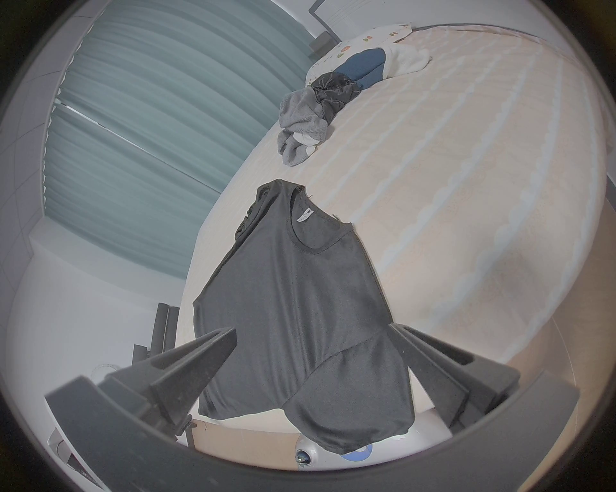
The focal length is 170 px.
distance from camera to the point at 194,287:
760 millimeters.
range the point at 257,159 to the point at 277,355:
941 millimeters.
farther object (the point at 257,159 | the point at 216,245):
The point at 257,159.
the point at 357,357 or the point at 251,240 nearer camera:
The point at 357,357.
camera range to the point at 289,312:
233 millimeters.
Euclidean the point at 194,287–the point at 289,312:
784 millimeters.
